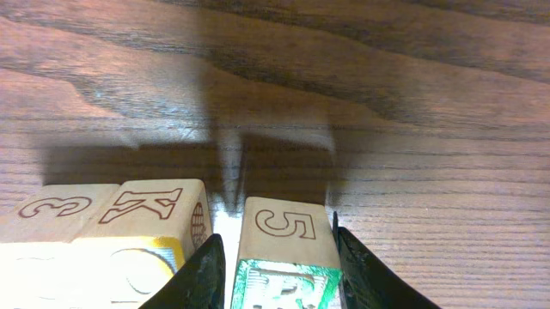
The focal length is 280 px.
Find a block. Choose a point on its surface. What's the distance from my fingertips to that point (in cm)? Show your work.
Where the fingertips would meet: pixel (271, 255), depth ~ 9.5 cm
Block: pixel (289, 273), depth ~ 7.9 cm
Forward = object depth - fingertip depth = 7.9 - 9.5 = -1.6 cm
Right of the fingertips ~ 0.5 cm
Down from the fingertips ~ -0.1 cm
Total distance = sqrt(forward**2 + right**2 + down**2) = sqrt((-1.6)**2 + 0.5**2 + (-0.1)**2) = 1.7 cm
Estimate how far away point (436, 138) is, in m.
0.094
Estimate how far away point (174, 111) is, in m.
0.090
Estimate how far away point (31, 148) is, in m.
0.095
